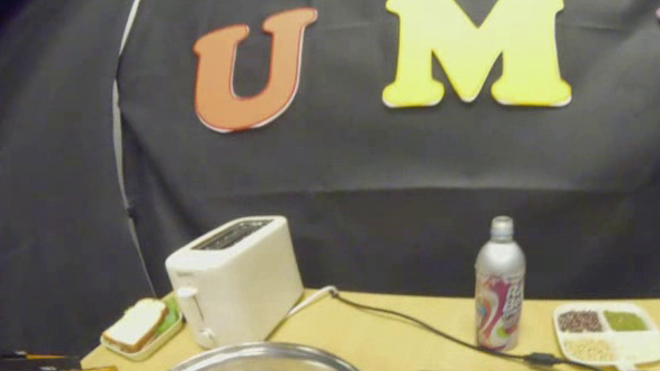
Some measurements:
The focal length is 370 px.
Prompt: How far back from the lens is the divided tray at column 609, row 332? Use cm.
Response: 34.3

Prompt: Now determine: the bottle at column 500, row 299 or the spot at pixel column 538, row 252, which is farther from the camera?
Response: spot at pixel column 538, row 252

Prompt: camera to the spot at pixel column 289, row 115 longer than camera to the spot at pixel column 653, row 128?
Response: Yes.

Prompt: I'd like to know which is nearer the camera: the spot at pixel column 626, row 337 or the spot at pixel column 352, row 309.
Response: spot at pixel column 626, row 337

